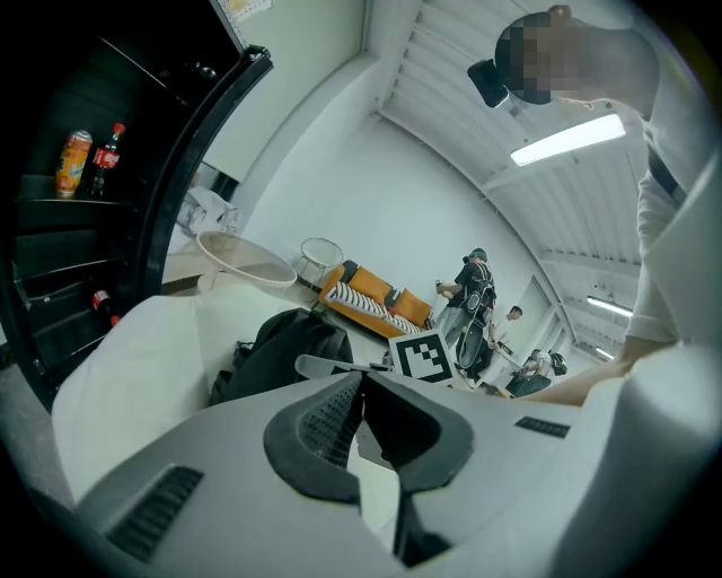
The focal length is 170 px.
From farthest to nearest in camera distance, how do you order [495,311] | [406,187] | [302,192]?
[495,311], [406,187], [302,192]

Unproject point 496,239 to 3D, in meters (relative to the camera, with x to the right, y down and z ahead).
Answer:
(2.298, -0.825, 2.426)

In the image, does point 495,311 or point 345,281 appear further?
point 495,311

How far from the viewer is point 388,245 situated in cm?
233.1

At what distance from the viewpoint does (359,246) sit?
7.546ft

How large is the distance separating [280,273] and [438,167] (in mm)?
2625

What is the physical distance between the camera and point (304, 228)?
2.157m

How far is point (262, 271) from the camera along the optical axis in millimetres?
1120

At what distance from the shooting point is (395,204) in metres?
2.216

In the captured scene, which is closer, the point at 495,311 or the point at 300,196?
the point at 300,196

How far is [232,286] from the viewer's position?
0.426m

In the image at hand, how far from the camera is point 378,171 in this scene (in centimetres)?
209.2

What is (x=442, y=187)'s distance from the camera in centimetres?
219.9

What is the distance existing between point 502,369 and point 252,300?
3.774 meters

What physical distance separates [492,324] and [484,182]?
2.447m

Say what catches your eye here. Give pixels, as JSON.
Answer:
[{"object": "black backpack", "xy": [278, 346]}]

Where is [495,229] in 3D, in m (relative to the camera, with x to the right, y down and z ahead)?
(2.262, -0.991, 2.388)

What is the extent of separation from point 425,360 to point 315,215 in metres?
2.350
